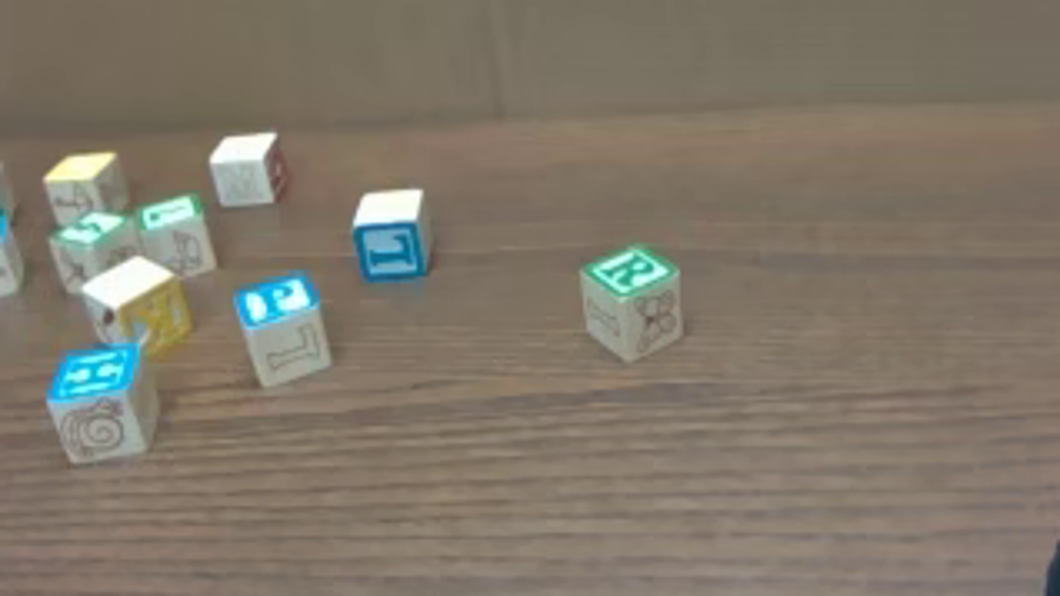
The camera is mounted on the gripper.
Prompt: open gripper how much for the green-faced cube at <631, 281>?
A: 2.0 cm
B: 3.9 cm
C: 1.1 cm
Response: B

